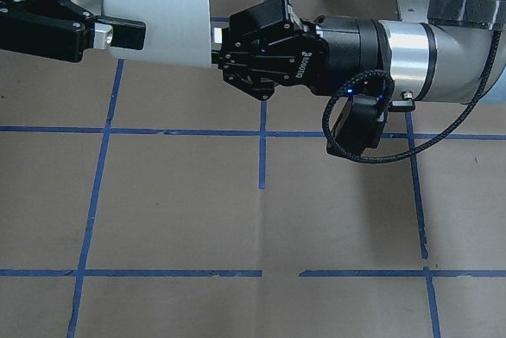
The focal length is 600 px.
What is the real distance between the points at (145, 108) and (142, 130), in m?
0.045
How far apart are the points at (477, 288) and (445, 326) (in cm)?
7.7
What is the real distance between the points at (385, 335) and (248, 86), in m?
0.411
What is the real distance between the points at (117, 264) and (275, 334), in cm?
24.4
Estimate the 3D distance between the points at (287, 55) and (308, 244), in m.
0.396
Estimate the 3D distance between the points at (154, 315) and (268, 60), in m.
0.433
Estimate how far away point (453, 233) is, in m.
0.901
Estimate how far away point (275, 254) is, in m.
0.869
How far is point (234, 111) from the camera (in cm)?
99.2
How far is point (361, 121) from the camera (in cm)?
51.6
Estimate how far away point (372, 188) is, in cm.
93.2
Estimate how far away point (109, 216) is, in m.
0.889
